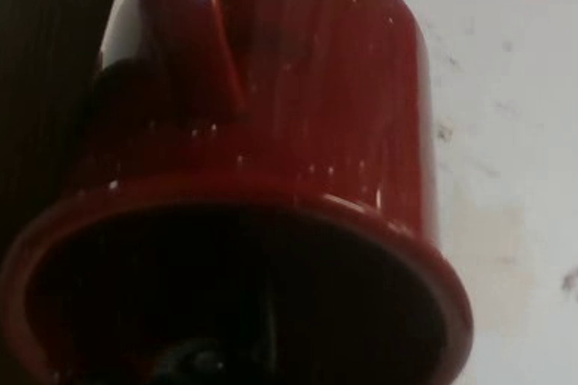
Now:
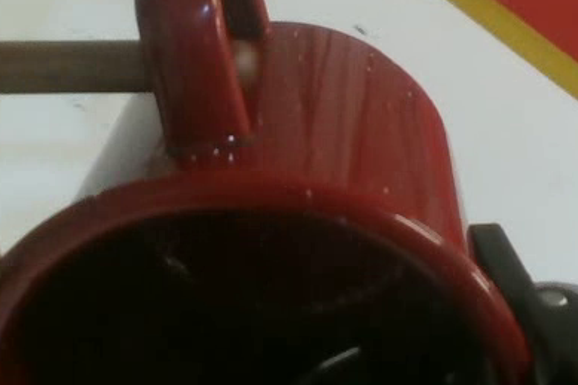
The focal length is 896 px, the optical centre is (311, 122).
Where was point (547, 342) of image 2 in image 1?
on the gripper
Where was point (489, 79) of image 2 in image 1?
out of view
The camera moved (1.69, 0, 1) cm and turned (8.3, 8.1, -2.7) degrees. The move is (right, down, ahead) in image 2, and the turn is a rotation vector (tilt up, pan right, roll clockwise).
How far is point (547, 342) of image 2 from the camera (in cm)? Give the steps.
Same point in image 1: it moves with the camera, so can't triangulate
Depth ≈ 12.1 cm
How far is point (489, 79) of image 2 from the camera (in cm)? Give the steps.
Same point in image 1: out of view, so can't triangulate
Depth ≈ 55.1 cm
